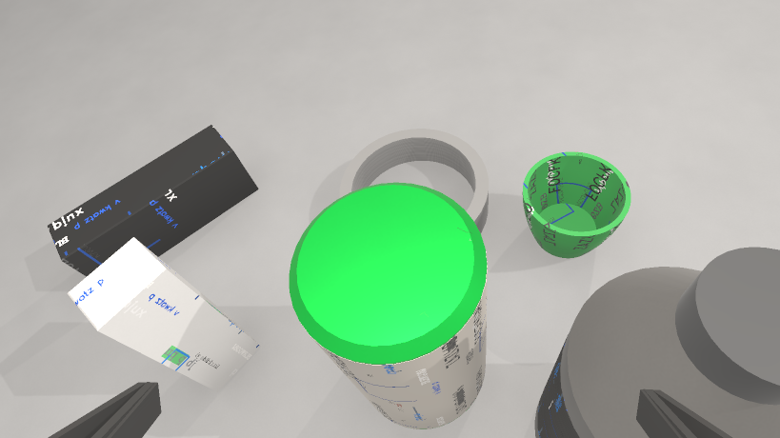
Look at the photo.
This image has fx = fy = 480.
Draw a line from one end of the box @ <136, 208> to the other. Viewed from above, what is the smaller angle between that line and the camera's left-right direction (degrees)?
38 degrees

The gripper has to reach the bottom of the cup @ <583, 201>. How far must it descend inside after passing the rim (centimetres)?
4 centimeters

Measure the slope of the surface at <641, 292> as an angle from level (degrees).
56 degrees

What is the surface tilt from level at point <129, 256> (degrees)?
0 degrees

